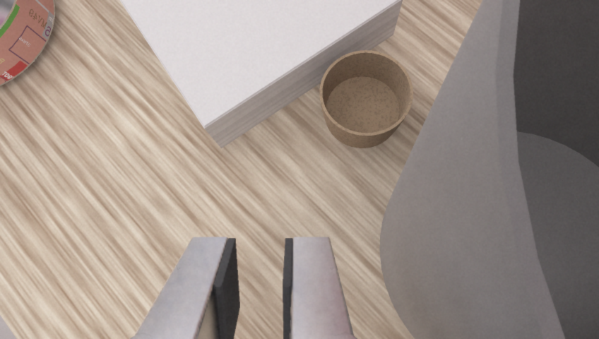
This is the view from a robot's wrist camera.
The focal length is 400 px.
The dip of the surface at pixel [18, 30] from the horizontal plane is 90°.
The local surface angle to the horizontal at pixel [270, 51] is 0°.
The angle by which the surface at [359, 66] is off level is 85°.
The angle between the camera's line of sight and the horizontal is 75°.
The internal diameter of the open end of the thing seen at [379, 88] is 3.9 cm.
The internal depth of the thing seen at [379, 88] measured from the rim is 2.0 cm.
